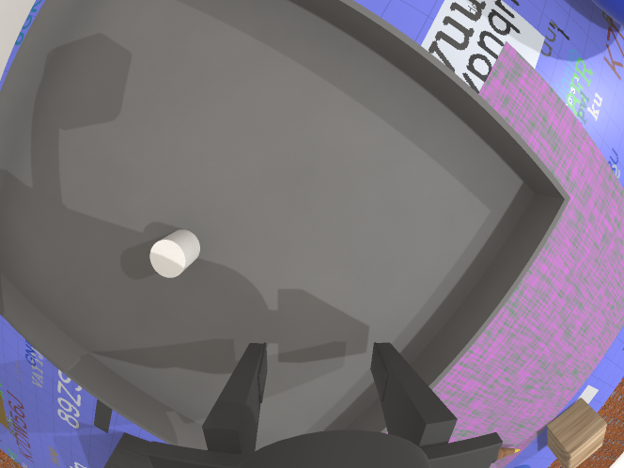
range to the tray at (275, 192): 13.6 centimetres.
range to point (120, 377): 15.7 centimetres.
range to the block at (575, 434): 15.9 centimetres.
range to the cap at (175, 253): 12.0 centimetres.
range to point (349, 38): 12.2 centimetres.
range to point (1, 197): 13.0 centimetres.
